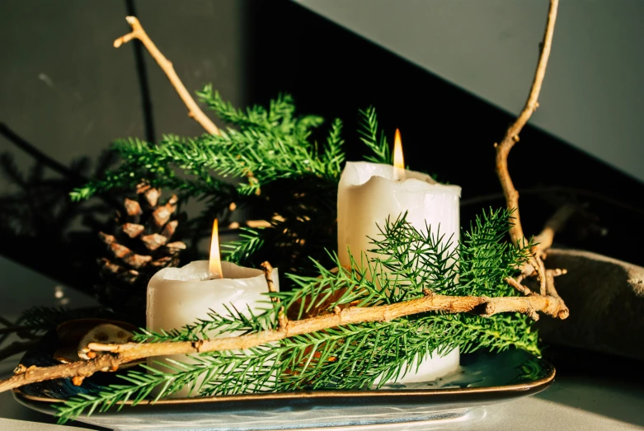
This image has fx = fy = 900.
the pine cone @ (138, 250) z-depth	0.63 meters
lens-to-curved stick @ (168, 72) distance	0.62 meters
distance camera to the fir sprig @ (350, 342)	0.45 meters
